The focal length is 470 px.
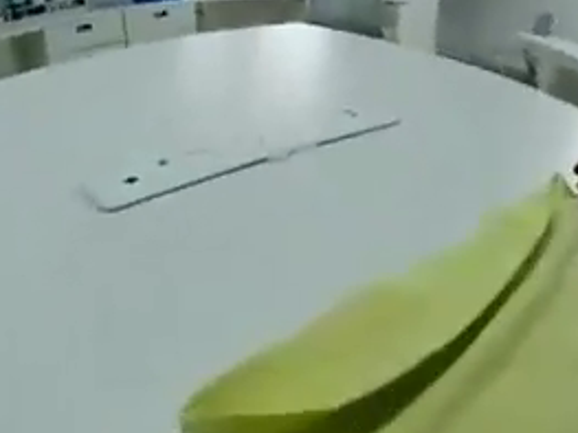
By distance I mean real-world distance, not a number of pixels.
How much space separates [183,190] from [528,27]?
15.392 ft

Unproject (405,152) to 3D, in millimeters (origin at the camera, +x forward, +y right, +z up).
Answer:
(387, 101, 56)

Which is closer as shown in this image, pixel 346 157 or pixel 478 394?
pixel 478 394

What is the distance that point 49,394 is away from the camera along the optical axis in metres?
0.155

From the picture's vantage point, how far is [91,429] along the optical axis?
143 millimetres

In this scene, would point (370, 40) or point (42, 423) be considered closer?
point (42, 423)

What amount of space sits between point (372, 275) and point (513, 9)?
15.658 ft

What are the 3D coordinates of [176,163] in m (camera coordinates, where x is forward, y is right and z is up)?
(0.345, -0.083, 0.041)

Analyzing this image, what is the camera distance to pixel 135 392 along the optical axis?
16.1 centimetres

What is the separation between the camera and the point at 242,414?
13.5cm

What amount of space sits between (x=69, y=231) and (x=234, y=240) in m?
0.102

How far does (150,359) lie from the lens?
0.176m

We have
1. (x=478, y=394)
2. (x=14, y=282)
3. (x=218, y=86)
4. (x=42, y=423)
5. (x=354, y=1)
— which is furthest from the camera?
(x=354, y=1)

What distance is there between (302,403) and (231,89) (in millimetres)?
442

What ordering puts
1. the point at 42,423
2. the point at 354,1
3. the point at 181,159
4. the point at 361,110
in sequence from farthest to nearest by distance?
the point at 354,1, the point at 361,110, the point at 181,159, the point at 42,423

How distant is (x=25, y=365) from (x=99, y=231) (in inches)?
4.29

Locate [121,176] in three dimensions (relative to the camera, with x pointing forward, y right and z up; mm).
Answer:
(325, -120, 31)

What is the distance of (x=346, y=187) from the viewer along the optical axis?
1.053 ft

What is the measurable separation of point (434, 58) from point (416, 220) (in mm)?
640

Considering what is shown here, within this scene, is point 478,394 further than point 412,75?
No

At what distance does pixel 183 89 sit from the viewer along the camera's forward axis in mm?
542

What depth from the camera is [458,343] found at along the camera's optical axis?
0.622ft

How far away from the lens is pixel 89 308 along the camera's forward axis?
0.201 metres
